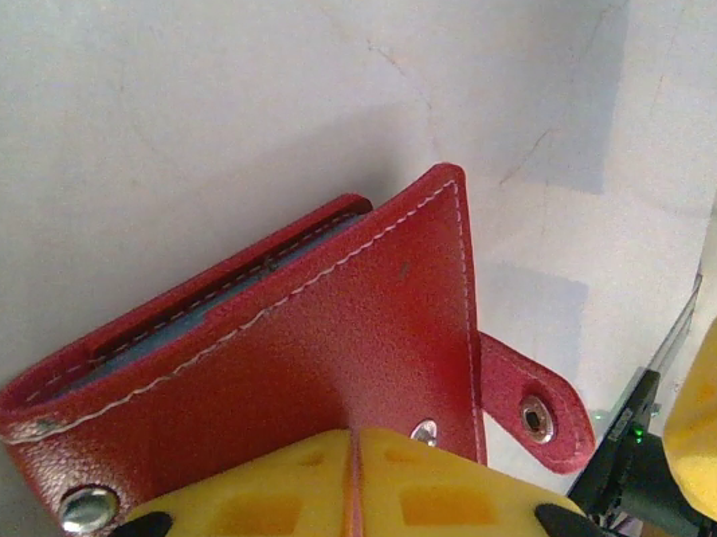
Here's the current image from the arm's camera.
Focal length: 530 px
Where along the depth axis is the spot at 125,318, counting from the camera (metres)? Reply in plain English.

I'd say 0.071 m.

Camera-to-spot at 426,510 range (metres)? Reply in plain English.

Somewhere near 0.073 m.

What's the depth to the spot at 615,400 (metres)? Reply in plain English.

About 0.379 m from the camera.

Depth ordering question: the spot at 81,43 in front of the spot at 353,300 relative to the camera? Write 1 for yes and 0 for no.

1

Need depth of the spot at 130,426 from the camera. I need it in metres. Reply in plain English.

I'd say 0.063 m.

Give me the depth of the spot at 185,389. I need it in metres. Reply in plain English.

Roughly 0.067 m.

